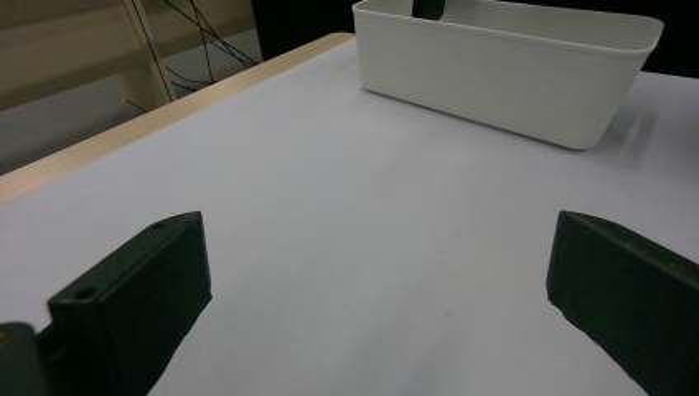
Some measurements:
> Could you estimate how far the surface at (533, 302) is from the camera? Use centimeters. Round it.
The distance from the camera to the surface at (533, 302) is 22 centimetres.
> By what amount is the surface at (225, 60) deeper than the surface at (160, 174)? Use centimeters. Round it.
The camera's distance to the surface at (225, 60) is greater than its distance to the surface at (160, 174) by 144 centimetres.
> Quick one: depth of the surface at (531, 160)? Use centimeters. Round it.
The z-distance from the camera to the surface at (531, 160) is 33 centimetres.
